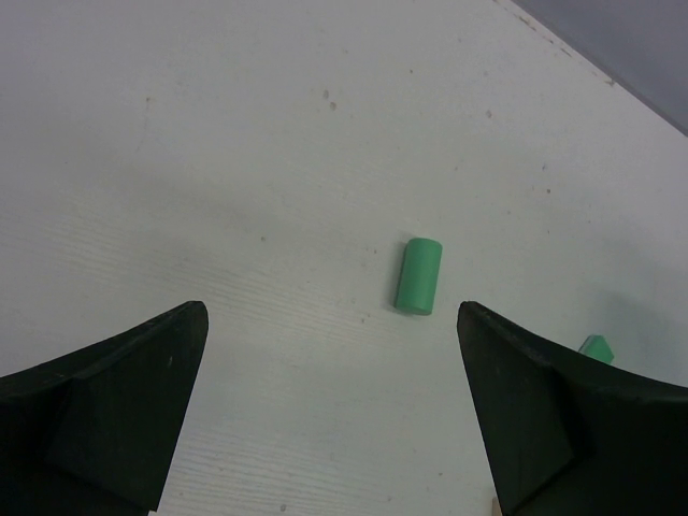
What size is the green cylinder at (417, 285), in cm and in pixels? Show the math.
True span ≈ 6.2 cm
Edges: (412, 313), (426, 238)
Span in pixels = √((426 - 412)² + (313 - 238)²) = 76 px
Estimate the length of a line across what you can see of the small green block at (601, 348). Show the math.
True span ≈ 3.0 cm
Edges: (584, 342), (612, 353)
Span in pixels = √((612 - 584)² + (353 - 342)²) = 30 px
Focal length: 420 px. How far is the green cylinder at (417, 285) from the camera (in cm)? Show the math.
Distance = focal length · true span / span in pixels = 420 · 6.2 / 76 = 34.3 cm
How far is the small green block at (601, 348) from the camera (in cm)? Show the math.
Distance = focal length · true span / span in pixels = 420 · 3.0 / 30 = 42.0 cm
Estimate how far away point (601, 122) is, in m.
0.517
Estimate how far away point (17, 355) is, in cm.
23.1
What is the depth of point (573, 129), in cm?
49.0
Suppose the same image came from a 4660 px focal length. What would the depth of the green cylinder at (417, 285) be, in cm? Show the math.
Distance = focal length · true span / span in pixels = 4660 · 6.2 / 76 = 380.2 cm
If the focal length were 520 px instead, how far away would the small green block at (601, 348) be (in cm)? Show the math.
Distance = focal length · true span / span in pixels = 520 · 3.0 / 30 = 52.0 cm
